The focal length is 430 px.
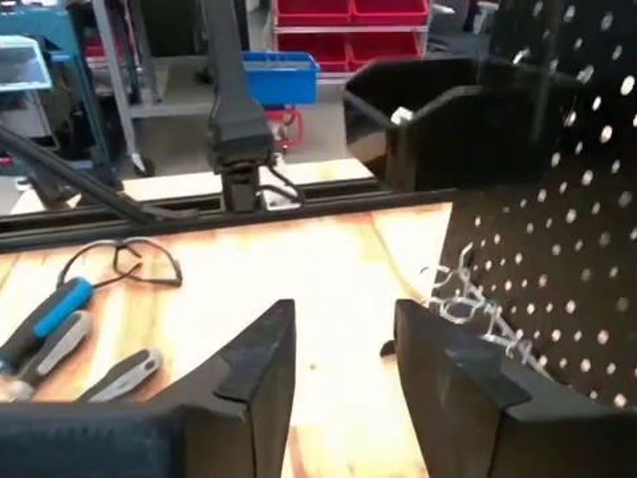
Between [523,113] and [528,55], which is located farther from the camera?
[528,55]

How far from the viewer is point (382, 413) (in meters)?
0.382

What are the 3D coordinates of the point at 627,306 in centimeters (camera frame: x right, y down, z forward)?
(16.6, 3.6, 23.4)

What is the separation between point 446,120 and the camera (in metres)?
0.211

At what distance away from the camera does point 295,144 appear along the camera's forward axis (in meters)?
2.732

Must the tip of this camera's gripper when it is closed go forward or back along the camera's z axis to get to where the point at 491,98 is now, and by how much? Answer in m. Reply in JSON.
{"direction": "forward", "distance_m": 0.102}

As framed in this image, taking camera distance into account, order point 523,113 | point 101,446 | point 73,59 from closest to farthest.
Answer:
point 101,446, point 523,113, point 73,59

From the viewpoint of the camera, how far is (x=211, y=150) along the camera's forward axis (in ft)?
1.803

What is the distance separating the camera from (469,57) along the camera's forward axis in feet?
0.960

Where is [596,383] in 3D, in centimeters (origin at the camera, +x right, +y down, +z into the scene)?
(16.4, 8.5, 25.5)

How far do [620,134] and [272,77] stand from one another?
2389 millimetres

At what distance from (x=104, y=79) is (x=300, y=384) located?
2.637m

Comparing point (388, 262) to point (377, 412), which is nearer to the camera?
point (377, 412)

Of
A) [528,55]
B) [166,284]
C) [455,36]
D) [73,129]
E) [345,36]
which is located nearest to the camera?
[528,55]

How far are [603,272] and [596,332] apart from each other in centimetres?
3.7

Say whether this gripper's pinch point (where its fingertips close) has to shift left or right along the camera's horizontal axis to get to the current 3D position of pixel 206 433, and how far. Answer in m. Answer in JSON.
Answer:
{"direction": "left", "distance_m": 0.017}

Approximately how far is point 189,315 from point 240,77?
29.9 centimetres

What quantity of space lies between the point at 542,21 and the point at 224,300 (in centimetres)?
39.6

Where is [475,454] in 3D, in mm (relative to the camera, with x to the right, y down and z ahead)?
(24, 33, 66)

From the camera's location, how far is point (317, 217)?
0.644m

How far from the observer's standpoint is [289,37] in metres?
3.175

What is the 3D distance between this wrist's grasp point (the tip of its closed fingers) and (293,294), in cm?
40.3

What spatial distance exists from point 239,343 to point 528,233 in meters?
0.272

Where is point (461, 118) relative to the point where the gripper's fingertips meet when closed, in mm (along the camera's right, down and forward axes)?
(63, -78, 103)

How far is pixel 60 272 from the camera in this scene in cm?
49.2

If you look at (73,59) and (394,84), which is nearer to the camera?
(394,84)

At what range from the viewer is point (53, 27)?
73.27 inches
